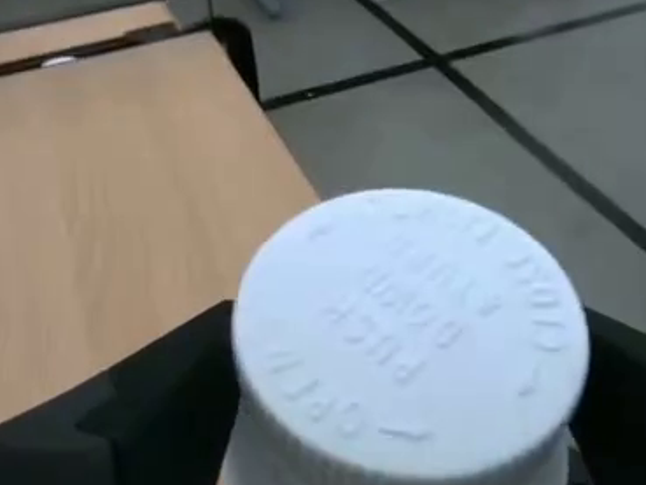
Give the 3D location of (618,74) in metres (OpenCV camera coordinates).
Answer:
(1.126, -0.640, 2.103)

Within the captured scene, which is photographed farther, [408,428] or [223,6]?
[223,6]

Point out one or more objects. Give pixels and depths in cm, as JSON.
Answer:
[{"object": "cap", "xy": [410, 326], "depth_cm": 8.1}]

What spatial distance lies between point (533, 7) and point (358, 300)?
2.78 meters

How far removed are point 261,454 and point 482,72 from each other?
7.339 ft

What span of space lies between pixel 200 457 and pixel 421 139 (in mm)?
1846

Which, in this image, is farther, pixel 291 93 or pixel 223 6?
pixel 223 6

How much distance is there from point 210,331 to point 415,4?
269.4cm

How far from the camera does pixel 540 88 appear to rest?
6.713 ft

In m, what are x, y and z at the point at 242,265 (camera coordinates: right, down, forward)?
(-0.036, 0.010, 0.259)

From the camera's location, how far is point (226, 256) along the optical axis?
10.34 inches

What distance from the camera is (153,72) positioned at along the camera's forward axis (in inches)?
14.57

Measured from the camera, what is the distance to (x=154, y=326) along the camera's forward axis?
239mm

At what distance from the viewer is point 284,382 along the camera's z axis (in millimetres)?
77

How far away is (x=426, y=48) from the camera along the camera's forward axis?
2255 mm

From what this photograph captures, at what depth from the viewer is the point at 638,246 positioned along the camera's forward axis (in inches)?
59.89

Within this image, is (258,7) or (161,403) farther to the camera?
(258,7)

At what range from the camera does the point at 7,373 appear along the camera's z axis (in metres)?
0.23
